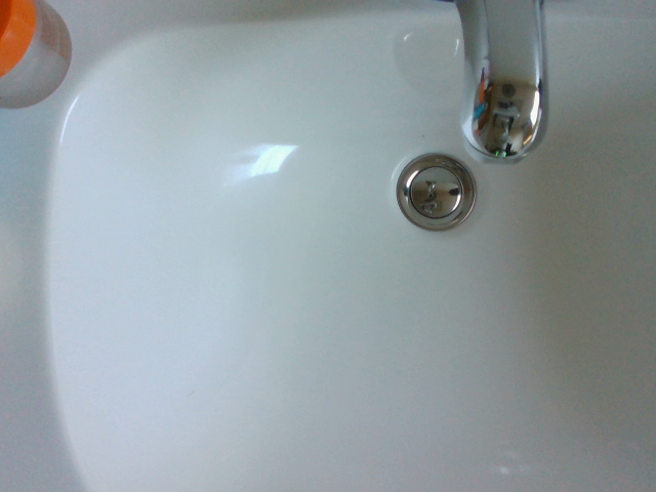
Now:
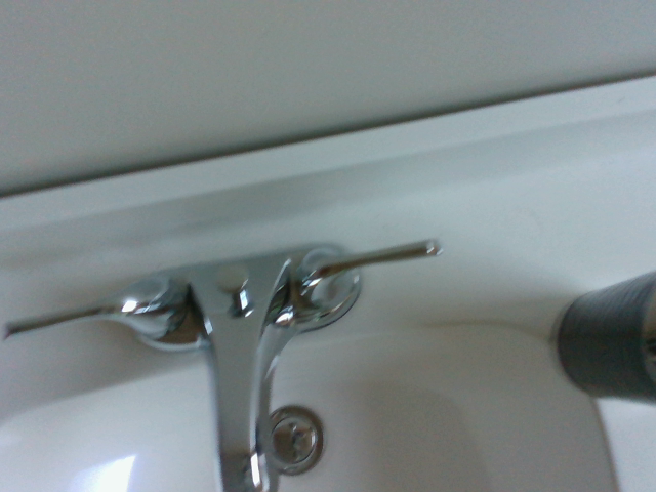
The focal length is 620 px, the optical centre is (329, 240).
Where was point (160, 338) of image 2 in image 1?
out of view
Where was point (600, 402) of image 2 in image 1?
out of view
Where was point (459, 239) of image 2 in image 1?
out of view
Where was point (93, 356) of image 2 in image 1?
out of view
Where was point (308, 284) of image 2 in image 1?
out of view
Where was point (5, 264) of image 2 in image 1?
out of view
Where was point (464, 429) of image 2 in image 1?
out of view
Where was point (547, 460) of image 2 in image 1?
out of view
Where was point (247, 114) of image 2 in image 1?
out of view
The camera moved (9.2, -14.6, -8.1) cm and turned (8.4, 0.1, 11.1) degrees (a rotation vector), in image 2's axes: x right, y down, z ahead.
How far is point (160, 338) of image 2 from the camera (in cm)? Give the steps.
In image 1: out of view, so can't triangulate
Estimated depth ≈ 36.8 cm
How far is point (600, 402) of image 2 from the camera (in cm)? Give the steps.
In image 1: out of view, so can't triangulate
Estimated depth ≈ 36.6 cm
